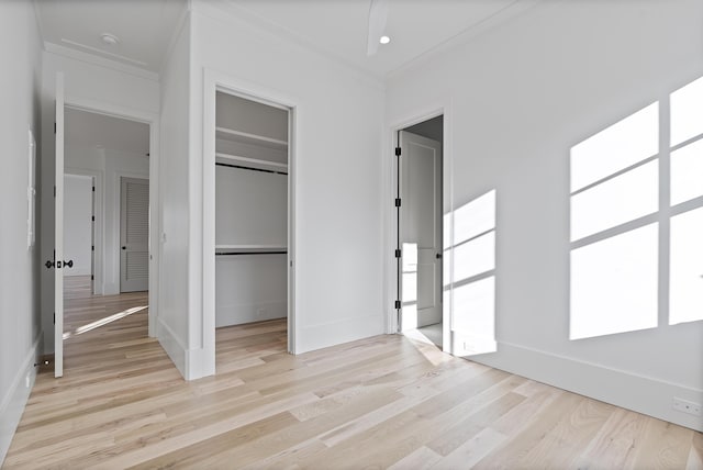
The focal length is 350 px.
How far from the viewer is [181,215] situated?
9.62 ft

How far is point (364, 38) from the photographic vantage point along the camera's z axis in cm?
326

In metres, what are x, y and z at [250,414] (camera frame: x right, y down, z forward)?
(-0.61, 1.09, 2.14)

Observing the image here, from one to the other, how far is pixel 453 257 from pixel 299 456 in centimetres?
215

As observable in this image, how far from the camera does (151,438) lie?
6.14ft

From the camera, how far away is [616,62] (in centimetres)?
231

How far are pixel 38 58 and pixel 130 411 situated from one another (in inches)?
121

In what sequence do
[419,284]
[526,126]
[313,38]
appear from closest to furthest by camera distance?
[526,126], [313,38], [419,284]

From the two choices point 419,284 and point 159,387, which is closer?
point 159,387

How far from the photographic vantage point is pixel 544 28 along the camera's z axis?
268cm

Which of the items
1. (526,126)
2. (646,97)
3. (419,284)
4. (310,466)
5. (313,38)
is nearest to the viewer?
(310,466)

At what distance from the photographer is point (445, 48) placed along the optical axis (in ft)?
11.0

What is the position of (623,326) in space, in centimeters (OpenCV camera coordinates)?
(175, 59, 226)

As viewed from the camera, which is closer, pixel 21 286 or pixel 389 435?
pixel 389 435

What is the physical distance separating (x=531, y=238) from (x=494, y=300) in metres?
0.60

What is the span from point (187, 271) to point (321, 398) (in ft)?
4.60

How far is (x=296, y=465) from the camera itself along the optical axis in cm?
166

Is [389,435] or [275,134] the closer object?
[389,435]

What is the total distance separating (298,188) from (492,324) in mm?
2112

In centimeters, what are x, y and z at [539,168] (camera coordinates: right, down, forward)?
(144, -51, 269)

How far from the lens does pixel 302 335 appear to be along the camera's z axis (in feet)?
10.9

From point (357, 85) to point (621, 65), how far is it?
7.70ft

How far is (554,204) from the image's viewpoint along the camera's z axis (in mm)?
2602
